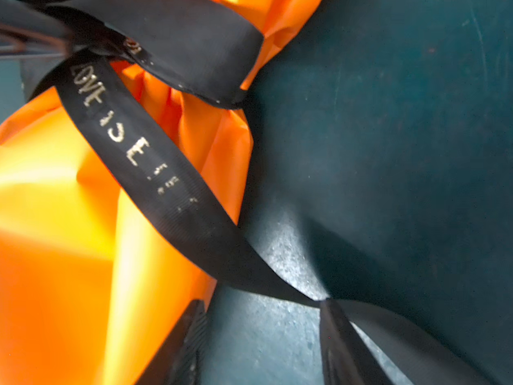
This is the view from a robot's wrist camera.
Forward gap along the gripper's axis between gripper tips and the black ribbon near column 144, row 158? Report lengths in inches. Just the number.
1.1

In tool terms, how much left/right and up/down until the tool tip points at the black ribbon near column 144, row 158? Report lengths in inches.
left 1.5, then up 1.7

